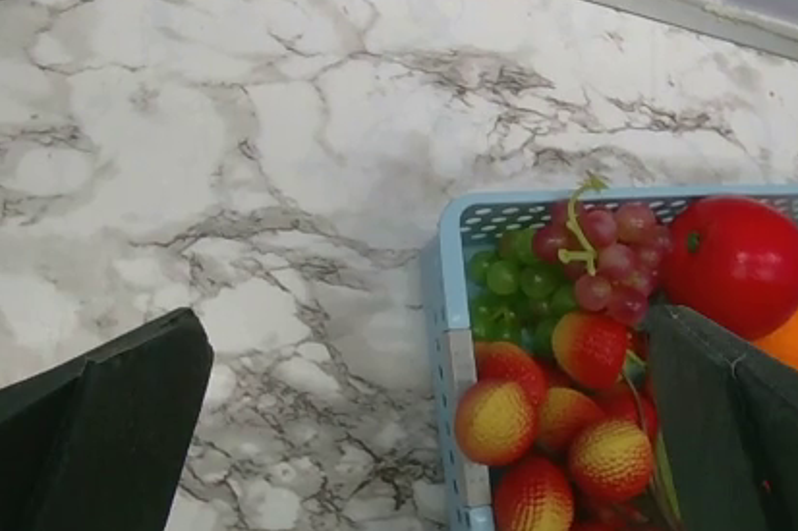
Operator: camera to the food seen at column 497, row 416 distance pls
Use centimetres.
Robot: 30.8
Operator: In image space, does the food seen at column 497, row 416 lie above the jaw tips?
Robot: no
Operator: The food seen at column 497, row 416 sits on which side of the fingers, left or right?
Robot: right
